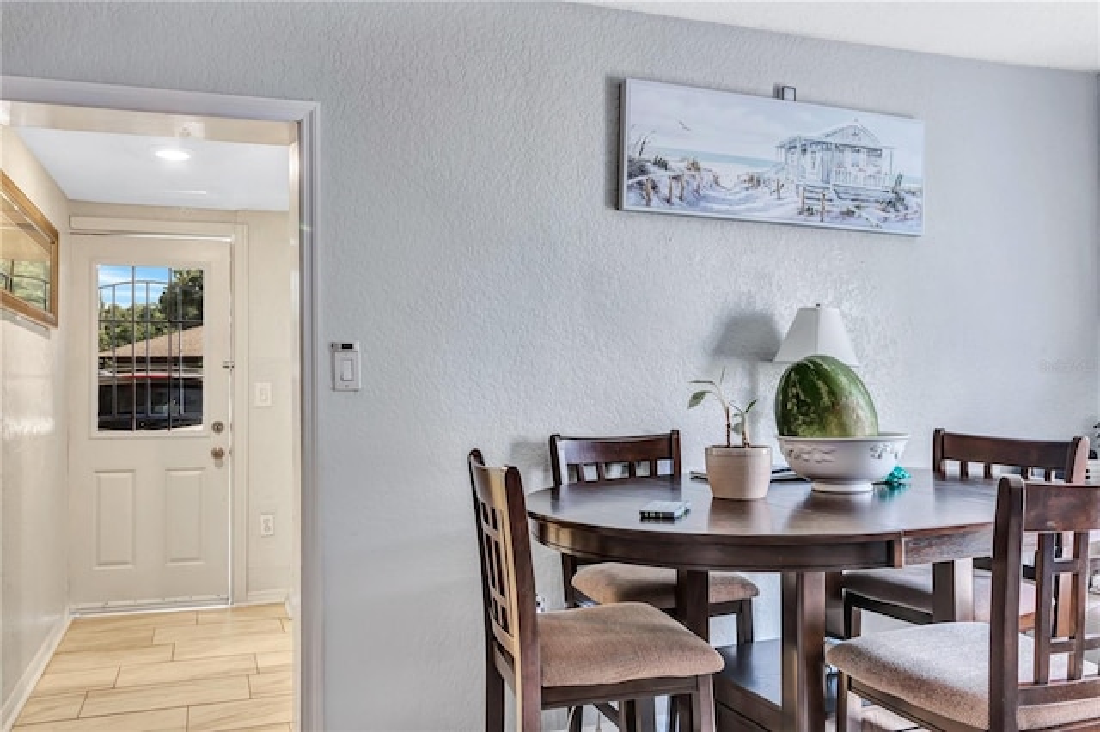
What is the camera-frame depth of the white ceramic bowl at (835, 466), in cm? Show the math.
Opposite edges: (778, 443), (909, 439)
Real span across the view ~ 31.1 cm
Span in the image = sqrt((909 - 778)**2 + (443 - 439)**2) = 131 px
Focal length ~ 880 px
Distance = focal length * real span / span in the image = 880 * 31.1 / 131 = 208.9 cm
